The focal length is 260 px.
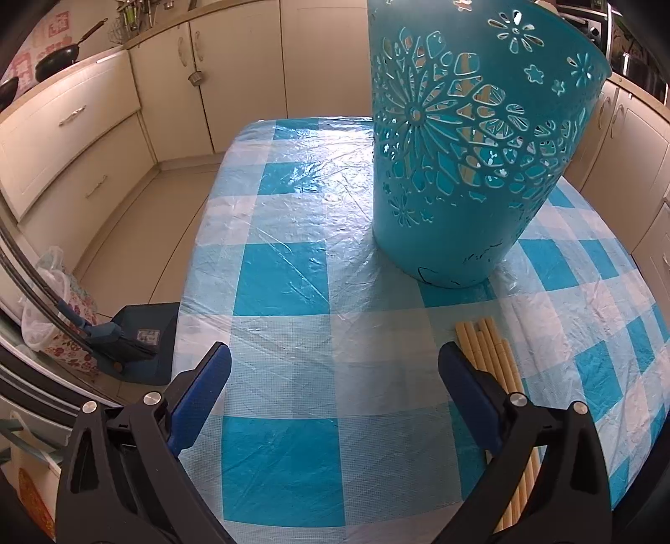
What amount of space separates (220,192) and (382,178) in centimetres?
15.0

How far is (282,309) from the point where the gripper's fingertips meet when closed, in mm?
33

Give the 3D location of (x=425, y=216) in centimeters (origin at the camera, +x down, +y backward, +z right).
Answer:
(-2.7, -11.9, 4.5)

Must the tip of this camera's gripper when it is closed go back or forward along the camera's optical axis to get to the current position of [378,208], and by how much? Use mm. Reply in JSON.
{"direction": "forward", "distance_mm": 22}

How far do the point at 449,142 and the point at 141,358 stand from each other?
0.56m

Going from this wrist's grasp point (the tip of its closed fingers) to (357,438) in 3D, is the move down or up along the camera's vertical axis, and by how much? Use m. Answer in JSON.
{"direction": "down", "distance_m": 0.040}

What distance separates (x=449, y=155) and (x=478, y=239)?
0.155ft

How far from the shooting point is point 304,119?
0.30 m

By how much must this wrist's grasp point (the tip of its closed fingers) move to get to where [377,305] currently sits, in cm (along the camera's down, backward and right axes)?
(-1.6, -1.3, 2.5)

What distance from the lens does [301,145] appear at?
25.9 centimetres

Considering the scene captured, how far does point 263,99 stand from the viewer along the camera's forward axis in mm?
814

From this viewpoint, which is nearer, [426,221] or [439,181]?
[439,181]

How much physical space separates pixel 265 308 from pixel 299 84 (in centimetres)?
95.0

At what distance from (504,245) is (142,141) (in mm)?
1394

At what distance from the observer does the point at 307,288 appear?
5.87 inches

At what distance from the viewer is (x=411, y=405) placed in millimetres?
108

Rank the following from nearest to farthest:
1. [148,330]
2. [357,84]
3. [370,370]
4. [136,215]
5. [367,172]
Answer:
1. [370,370]
2. [367,172]
3. [148,330]
4. [357,84]
5. [136,215]

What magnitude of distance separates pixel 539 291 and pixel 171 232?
3.268 ft

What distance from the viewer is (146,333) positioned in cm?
54.2

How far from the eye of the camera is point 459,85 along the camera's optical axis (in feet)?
0.20

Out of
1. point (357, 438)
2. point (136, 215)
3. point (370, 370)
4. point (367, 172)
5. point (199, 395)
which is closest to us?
point (199, 395)

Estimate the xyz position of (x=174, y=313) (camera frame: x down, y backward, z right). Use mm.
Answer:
(111, -592, -427)

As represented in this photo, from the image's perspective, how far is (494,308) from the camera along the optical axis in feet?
0.46

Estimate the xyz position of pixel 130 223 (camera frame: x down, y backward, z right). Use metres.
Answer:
(-0.209, -0.836, -0.870)

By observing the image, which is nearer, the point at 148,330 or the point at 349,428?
the point at 349,428

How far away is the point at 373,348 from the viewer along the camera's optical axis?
0.13 metres

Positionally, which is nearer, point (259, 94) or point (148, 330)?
point (148, 330)
